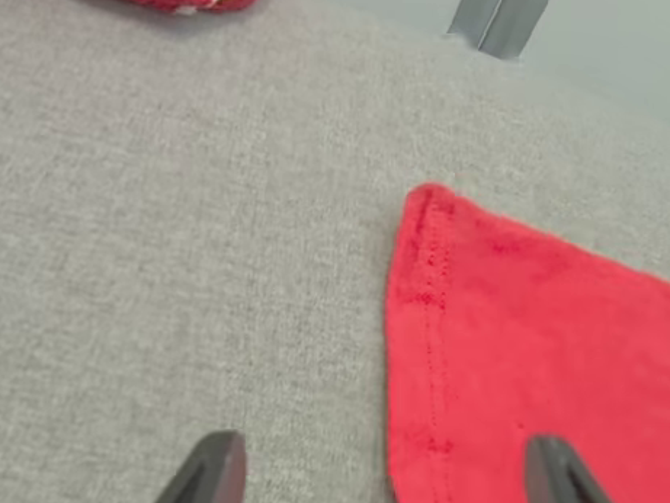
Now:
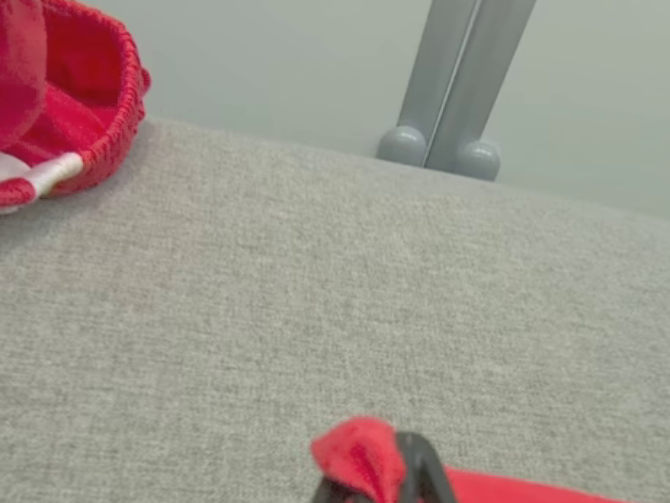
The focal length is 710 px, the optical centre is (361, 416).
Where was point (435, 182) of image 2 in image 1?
[482, 58]
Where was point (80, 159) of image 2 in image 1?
out of view
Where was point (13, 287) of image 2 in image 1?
[195, 61]
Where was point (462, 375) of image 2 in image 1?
[492, 170]
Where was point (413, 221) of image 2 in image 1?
[466, 76]
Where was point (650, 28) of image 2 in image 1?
out of view
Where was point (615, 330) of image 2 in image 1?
[604, 170]
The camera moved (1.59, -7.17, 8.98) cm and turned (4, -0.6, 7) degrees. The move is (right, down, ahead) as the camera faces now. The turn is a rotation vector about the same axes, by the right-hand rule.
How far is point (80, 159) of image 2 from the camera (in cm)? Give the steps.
In image 1: out of view, so can't triangulate
Depth by eye ≈ 19.7 cm
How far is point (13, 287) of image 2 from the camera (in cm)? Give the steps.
In image 1: (195, 61)
Lens distortion: small
Corrected for the turn = (195, 61) rotated by (-4, 0.6, -7) degrees = (170, 143)
Parallax in x = 170 - 13 = 157 px
Pixels from centre = 170 - 361 = -191 px
Depth = (focal length × move right - pixels from centre × move ahead) / parallax = (710 × 1.59 - (-191) × 8.98) / 157 = (1128.9 - (-1715.18)) / 157 = 2844.08 / 157 = 18.1 cm
